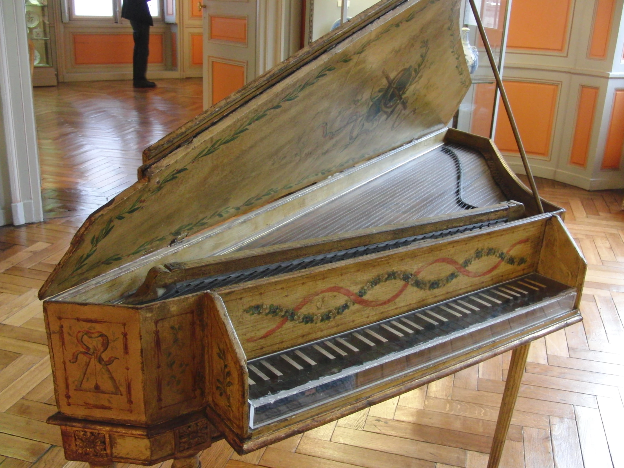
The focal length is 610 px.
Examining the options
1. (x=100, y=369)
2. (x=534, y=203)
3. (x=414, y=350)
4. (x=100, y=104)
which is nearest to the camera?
(x=100, y=369)

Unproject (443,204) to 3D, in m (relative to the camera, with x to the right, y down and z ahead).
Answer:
(0.43, -0.10, 2.00)

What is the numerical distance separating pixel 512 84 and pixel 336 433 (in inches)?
158

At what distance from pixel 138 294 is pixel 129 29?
909cm

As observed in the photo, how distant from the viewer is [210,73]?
5.50m

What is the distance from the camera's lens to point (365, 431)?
2.19 m

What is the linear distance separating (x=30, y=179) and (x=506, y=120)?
381cm

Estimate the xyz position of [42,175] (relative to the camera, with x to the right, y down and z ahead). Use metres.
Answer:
(-2.05, -0.45, 4.64)

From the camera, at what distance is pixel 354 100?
5.56 ft

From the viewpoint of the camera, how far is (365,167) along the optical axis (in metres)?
2.10

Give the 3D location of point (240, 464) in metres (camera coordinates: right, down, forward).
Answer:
(-0.23, 0.75, 1.99)

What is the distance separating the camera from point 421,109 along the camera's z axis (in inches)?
84.4

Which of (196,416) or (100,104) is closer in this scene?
(196,416)

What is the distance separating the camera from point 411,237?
1.65m

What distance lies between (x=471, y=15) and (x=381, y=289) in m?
3.41

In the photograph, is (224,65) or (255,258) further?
(224,65)

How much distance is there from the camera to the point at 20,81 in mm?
3541

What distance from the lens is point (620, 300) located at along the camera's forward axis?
3229mm

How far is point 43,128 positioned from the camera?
596 centimetres

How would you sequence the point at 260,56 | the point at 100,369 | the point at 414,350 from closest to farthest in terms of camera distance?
1. the point at 100,369
2. the point at 414,350
3. the point at 260,56

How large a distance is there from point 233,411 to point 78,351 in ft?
0.98

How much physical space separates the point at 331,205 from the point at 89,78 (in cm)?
832

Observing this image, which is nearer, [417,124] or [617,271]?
[417,124]
